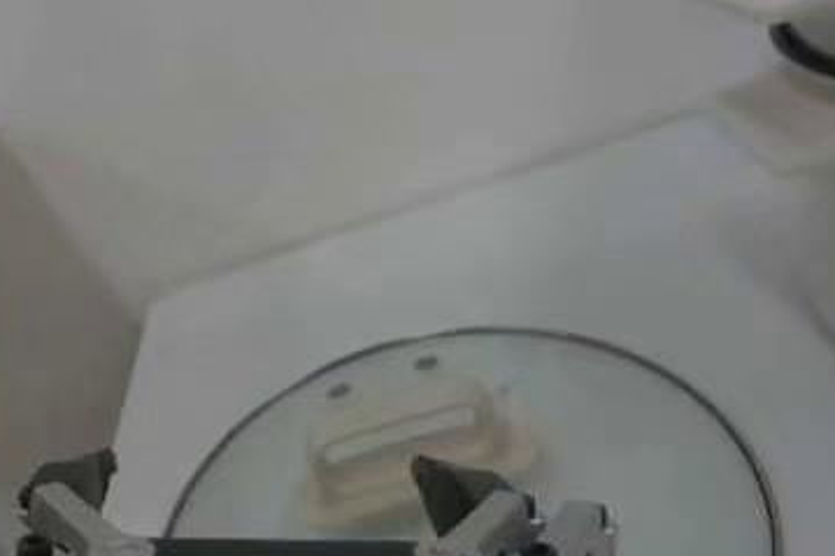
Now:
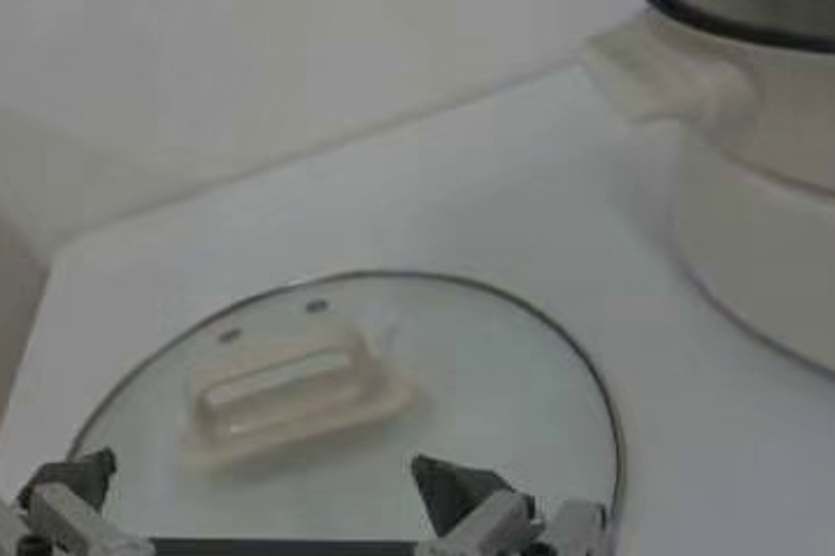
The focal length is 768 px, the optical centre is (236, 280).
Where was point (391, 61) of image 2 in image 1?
[488, 118]
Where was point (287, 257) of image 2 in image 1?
[389, 313]
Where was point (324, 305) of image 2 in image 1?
[434, 362]
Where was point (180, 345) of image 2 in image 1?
[285, 400]
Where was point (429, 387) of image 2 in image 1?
[552, 448]
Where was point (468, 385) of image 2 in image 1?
[595, 446]
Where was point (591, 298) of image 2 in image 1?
[722, 358]
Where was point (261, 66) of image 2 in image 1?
[357, 124]
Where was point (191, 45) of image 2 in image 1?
[289, 105]
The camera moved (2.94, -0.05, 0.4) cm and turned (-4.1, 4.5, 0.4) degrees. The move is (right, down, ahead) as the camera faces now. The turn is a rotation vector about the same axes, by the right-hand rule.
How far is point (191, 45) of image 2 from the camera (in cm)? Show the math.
Same point in image 1: (289, 105)
Lens distortion: small
Without the rotation = (289, 105) rotated by (4.1, -4.5, -0.4) degrees = (228, 46)
Parallax in x = 228 − 191 = 37 px
Pixels from centre = 228 − 236 = -8 px
Depth = (focal length × move right − pixels from centre × move ahead) / parallax = (768 × 2.94 − (-8) × 0.4) / 37 = (2257.92 − (-3.2)) / 37 = 2261.12 / 37 = 61.1 cm
